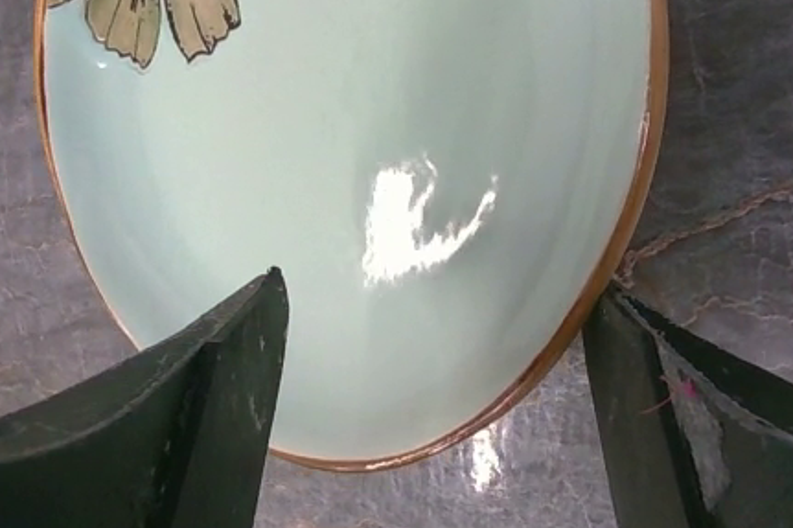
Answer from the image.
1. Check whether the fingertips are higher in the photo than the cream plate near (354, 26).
no
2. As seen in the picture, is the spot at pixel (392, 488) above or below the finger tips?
below
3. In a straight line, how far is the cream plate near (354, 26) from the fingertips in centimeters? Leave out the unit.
7.9
